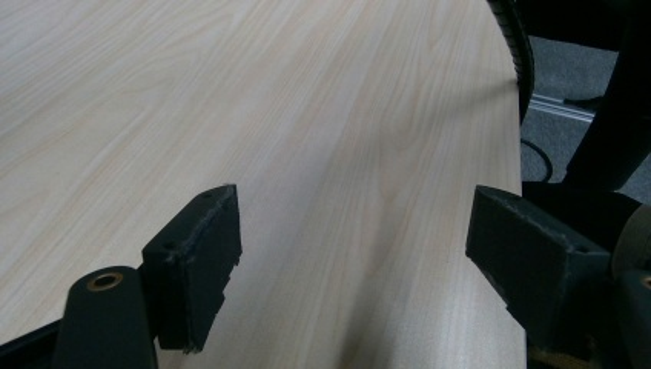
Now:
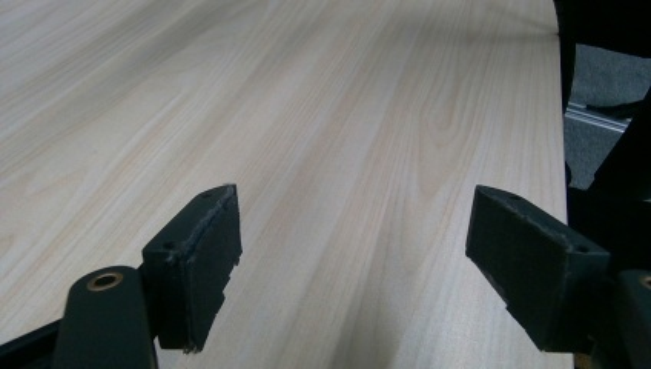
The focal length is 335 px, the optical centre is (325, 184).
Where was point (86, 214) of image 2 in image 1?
[47, 236]
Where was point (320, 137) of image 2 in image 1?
[282, 147]
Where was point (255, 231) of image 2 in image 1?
hidden
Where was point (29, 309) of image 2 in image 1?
out of view
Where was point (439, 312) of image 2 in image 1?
[397, 314]
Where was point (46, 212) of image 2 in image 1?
[6, 237]
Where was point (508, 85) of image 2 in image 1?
[468, 87]
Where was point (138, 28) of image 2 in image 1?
[103, 47]
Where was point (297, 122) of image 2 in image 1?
[259, 133]
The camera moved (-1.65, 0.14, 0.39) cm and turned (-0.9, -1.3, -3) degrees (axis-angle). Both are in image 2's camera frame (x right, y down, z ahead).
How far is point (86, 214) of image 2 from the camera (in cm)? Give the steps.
Match in image 1: (47, 236)
Lens distortion: small
Without the rotation = (47, 236) rotated by (0.9, 1.3, 3) degrees = (58, 216)
Parallax in x = 58 - 86 = -28 px
Pixels from centre = 58 - 325 = -267 px
Depth = (focal length * move right - pixels from centre * move ahead) / parallax = (335 * (-1.65) - (-267) * 0.39) / (-28) = (-552.75 - (-104.13)) / (-28) = -448.62 / (-28) = 16.0 cm
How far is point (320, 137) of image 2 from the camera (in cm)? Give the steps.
Match in image 1: (282, 147)
Lens distortion: small
Without the rotation = (282, 147) rotated by (0.9, 1.3, 3) degrees = (292, 140)
Parallax in x = 292 - 320 = -28 px
Pixels from centre = 292 - 325 = -33 px
Depth = (focal length * move right - pixels from centre * move ahead) / parallax = (335 * (-1.65) - (-33) * 0.39) / (-28) = (-552.75 - (-12.87)) / (-28) = -539.88 / (-28) = 19.3 cm
